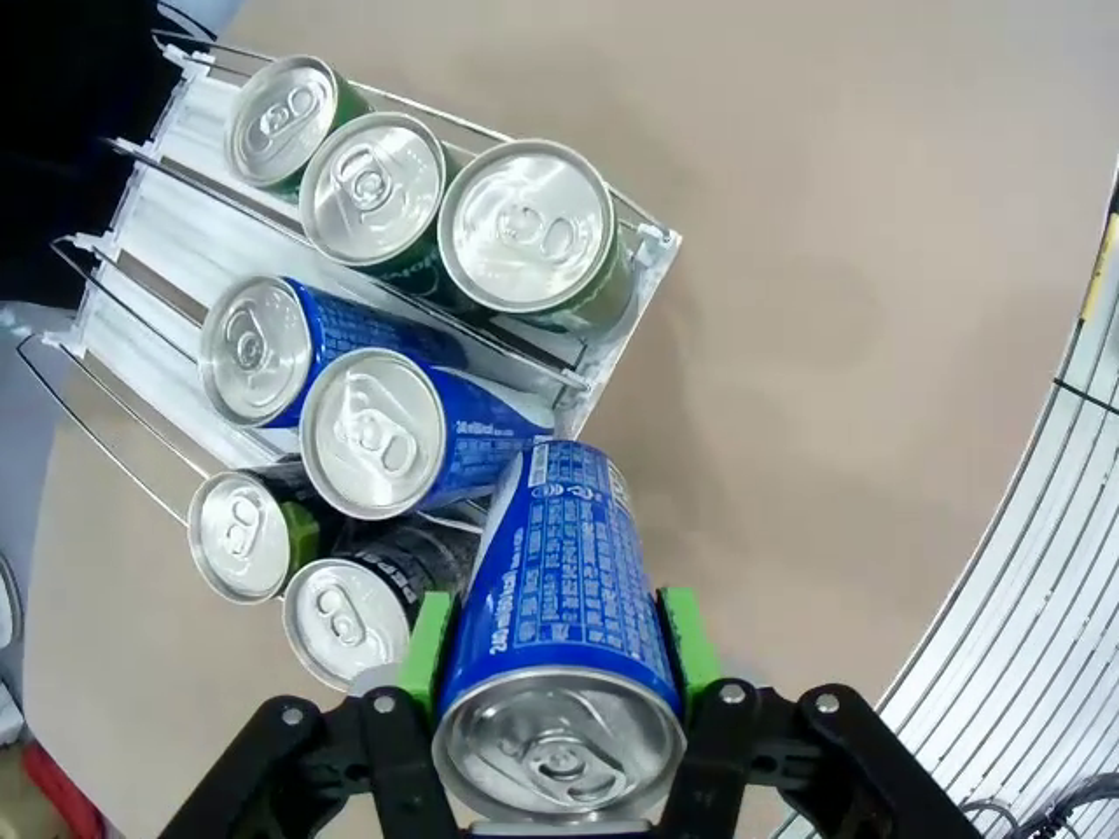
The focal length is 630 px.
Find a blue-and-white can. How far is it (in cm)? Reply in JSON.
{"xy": [403, 432], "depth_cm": 18.2}
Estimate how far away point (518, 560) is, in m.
0.14
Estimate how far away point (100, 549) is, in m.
0.39
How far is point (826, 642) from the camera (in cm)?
30.2
